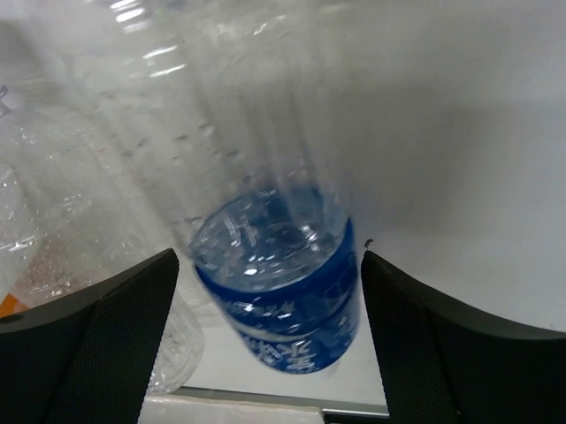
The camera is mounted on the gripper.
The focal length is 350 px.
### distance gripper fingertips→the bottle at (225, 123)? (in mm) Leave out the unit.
58

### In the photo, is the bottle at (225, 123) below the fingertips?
no

